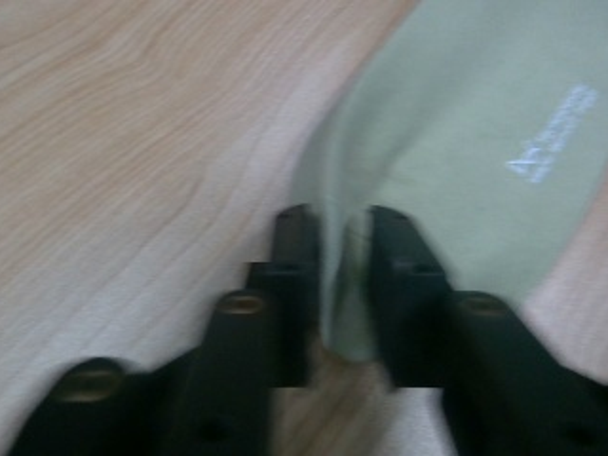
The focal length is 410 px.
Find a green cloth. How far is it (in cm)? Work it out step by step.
Position in the image: (466, 137)
Opposite edges: (362, 74), (578, 219)
Size in the image = sqrt((578 - 362)**2 + (219 - 74)**2) = 260 px
True size ~ 7.4 cm
Distance from the camera = focal length * true size / size in the image = 410 * 7.4 / 260 = 11.7 cm
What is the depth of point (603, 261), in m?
0.120
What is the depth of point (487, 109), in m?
0.117
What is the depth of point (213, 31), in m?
0.148
